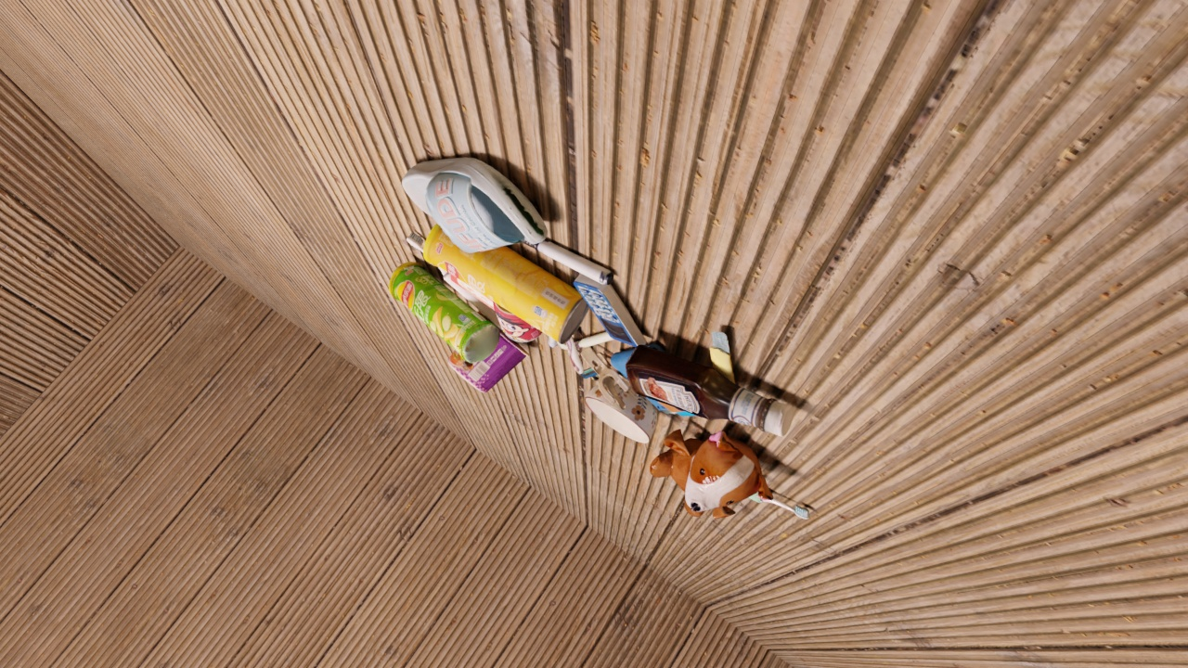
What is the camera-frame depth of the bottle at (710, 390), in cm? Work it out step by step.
Edge pixels: (625, 363), (792, 421)
Actual size parallel to the image plane ≈ 20.2 cm
Size in the image = √((792 − 625)² + (421 − 363)²) = 177 px
Focal length ≈ 850 px
Depth = focal length × actual size ÷ size in the image = 850 × 20.2 ÷ 177 = 97.0 cm
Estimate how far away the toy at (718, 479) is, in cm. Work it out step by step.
Edge pixels: (650, 473), (762, 473)
Actual size parallel to the image plane ≈ 15.8 cm
Size in the image = 762 − 650 = 112 px
Depth = focal length × actual size ÷ size in the image = 850 × 15.8 ÷ 112 = 119.9 cm
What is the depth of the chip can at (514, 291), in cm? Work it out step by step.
Edge pixels: (426, 235), (580, 324)
Actual size parallel to the image plane ≈ 22.4 cm
Size in the image = √((580 − 426)² + (324 − 235)²) = 178 px
Depth = focal length × actual size ÷ size in the image = 850 × 22.4 ÷ 178 = 107.0 cm
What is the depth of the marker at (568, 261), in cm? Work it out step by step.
Edge pixels: (537, 243), (610, 281)
Actual size parallel to the image plane ≈ 9.4 cm
Size in the image = √((610 − 537)² + (281 − 243)²) = 82 px
Depth = focal length × actual size ÷ size in the image = 850 × 9.4 ÷ 82 = 97.4 cm
